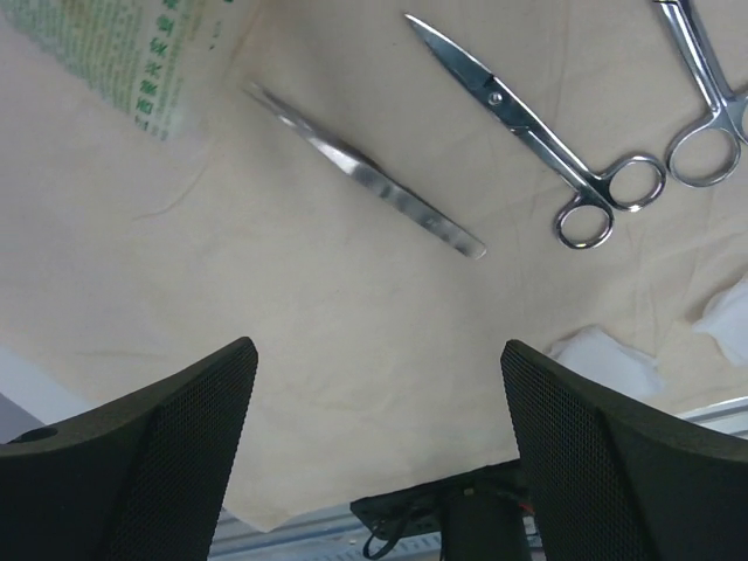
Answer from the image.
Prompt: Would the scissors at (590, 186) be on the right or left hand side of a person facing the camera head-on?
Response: left

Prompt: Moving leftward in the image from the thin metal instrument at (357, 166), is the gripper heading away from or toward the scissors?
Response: away from

